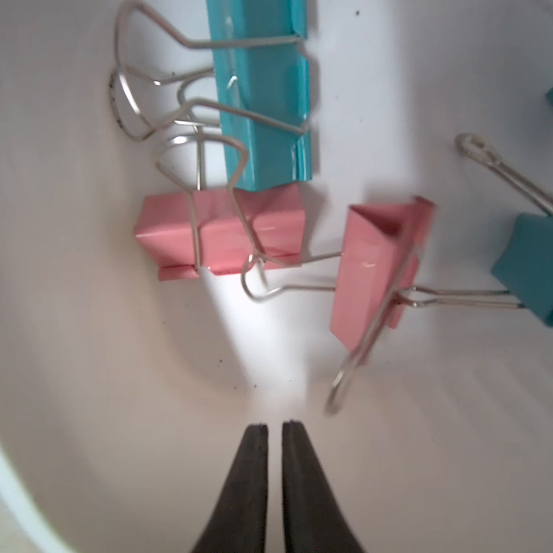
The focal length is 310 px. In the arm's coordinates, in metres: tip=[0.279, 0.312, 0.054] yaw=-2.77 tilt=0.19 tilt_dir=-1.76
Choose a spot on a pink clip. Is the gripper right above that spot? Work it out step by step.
Pink clip: at (376, 268)
Spot straight below the gripper: (262, 366)
Error right in the picture ≈ 0.034 m
Error up in the picture ≈ 0.049 m
Picture right, in the arm's axes = (cos(yaw), sin(yaw)) = (cos(-2.77), sin(-2.77)) = (-0.932, -0.363)
Picture up, in the arm's axes = (-sin(yaw), cos(yaw)) = (0.363, -0.932)
Move = error right · picture right + error up · picture up = 0.034 · (-0.932, -0.363) + 0.049 · (0.363, -0.932) = (-0.014, -0.058) m
Goal = tip + move = (0.279, 0.312) + (-0.014, -0.058) = (0.265, 0.254) m
Length of the move = √((-0.014)² + (-0.058)²) = 0.060 m
Lined up (within 0.02 m)? 0.060 ≥ 0.02, so no
